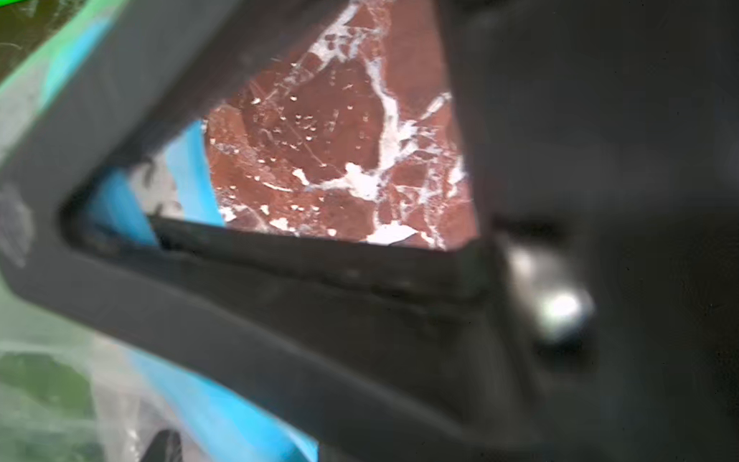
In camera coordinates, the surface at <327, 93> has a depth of 0.282 meters.
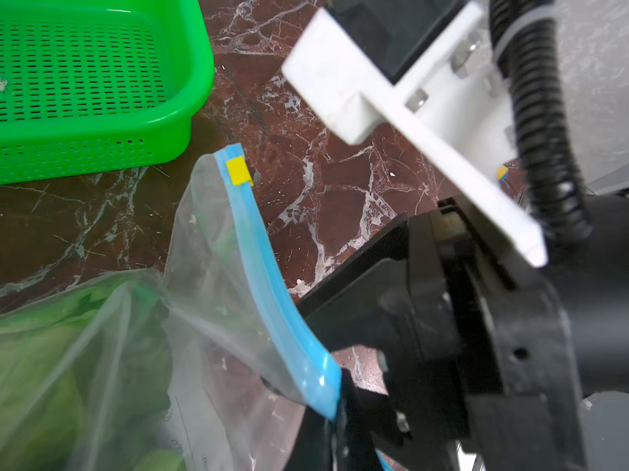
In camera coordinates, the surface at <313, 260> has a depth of 0.288 meters.
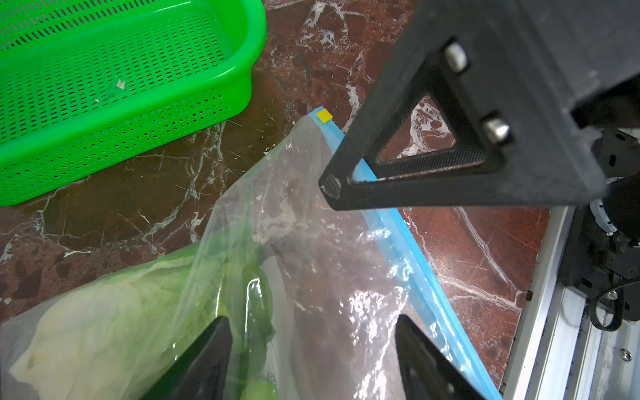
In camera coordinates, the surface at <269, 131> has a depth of 0.288 meters.
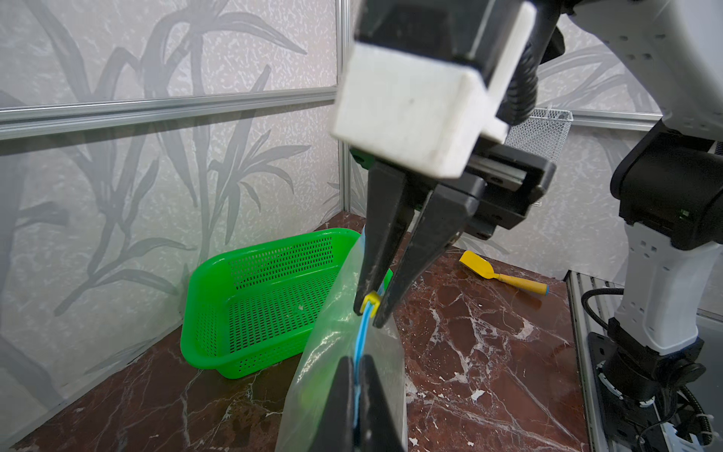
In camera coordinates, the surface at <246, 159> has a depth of 0.613 meters.
